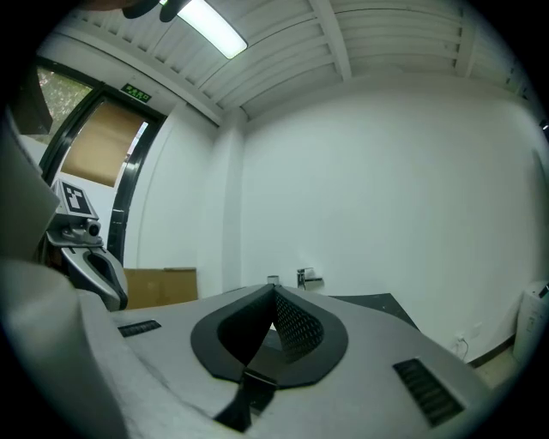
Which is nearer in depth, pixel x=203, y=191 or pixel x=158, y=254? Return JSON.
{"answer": "pixel x=158, y=254"}
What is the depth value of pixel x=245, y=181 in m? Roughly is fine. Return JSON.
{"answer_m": 1.4}
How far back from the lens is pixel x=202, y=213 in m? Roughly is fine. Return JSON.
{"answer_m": 1.3}
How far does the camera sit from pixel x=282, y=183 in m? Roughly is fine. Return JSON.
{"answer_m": 1.2}
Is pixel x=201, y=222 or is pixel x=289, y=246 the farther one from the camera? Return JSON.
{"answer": "pixel x=201, y=222"}
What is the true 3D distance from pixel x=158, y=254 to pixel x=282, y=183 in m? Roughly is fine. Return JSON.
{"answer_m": 1.3}
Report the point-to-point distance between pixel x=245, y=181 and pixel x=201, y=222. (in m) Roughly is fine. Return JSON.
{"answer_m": 0.7}
